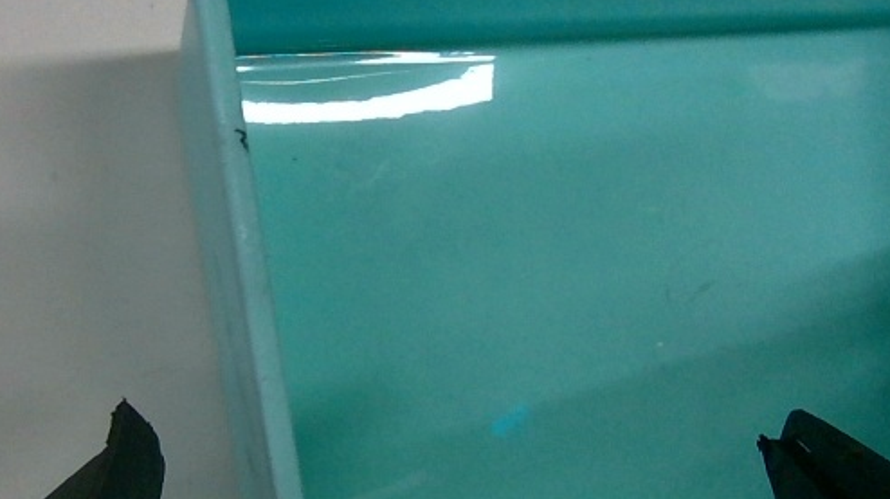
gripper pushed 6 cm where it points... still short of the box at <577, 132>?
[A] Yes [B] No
[A] Yes

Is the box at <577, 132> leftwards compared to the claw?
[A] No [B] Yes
[A] No

